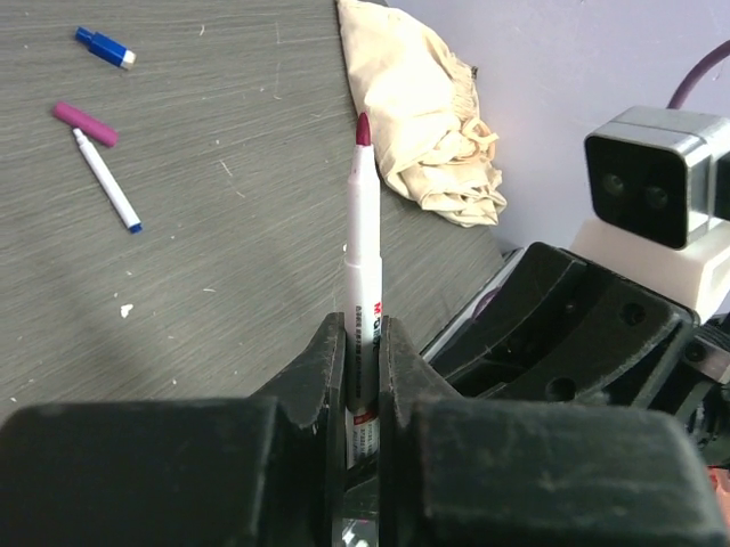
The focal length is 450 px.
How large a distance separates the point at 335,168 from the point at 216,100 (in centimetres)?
14.1

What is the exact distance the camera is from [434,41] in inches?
23.73

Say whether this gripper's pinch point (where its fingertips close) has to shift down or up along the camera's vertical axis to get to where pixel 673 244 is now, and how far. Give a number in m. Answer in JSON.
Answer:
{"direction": "up", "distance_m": 0.028}

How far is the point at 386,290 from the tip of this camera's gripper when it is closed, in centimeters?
35.6

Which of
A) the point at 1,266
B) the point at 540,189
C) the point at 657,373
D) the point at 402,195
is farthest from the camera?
the point at 540,189

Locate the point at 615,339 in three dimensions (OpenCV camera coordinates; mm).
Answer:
(79, 20, 140)

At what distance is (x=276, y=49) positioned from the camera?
474 millimetres

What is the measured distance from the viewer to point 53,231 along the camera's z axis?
0.978 ft

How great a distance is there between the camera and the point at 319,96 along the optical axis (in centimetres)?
50.2

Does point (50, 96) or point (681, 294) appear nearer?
point (681, 294)

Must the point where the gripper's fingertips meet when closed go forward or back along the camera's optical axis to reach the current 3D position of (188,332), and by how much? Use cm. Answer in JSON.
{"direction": "forward", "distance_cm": 19.6}

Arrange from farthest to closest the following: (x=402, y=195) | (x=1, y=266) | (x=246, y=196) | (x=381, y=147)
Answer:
(x=402, y=195) > (x=381, y=147) > (x=246, y=196) > (x=1, y=266)

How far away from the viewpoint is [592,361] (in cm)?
14.1

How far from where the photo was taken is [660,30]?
1.705 feet

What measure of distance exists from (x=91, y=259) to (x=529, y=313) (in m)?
0.293

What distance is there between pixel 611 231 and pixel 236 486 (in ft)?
0.600

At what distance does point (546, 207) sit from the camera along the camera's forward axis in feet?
2.286

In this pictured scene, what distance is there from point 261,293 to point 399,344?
0.979 ft

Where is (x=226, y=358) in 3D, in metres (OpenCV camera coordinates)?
(-0.113, 0.067, 0.361)

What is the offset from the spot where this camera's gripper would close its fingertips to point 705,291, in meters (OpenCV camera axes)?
(0.120, -0.012, 0.003)

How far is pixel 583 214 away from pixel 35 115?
26.12 inches

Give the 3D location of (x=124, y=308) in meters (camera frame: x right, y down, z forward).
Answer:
(-0.173, 0.023, 0.318)

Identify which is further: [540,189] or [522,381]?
[540,189]

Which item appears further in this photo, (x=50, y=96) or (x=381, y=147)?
(x=381, y=147)

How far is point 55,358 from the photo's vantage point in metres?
0.284

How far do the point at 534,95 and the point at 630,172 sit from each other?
54.2 centimetres

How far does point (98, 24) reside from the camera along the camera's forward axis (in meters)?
0.350
